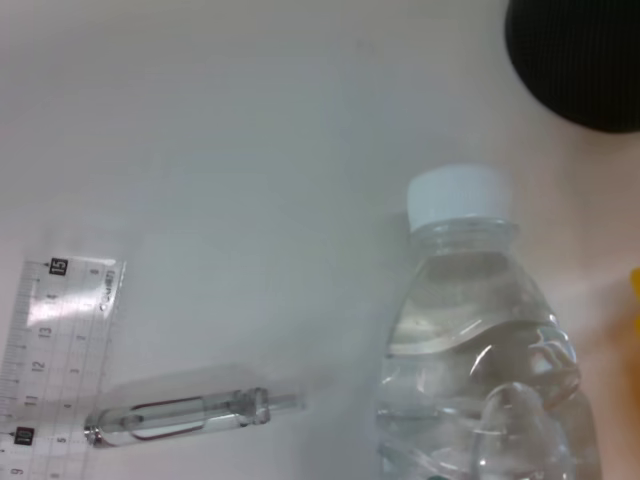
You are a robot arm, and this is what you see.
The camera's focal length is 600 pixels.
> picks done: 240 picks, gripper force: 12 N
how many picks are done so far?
240 picks
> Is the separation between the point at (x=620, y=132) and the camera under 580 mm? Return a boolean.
true
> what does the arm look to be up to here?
It's not clear, but it may be about to pick up one of the clear items on the white surface.
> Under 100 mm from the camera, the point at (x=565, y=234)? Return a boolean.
false
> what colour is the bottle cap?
white
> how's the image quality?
dim and a bit blurry
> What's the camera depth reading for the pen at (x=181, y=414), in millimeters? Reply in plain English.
Relative to the camera, the pen at (x=181, y=414) sits at a depth of 189 mm.
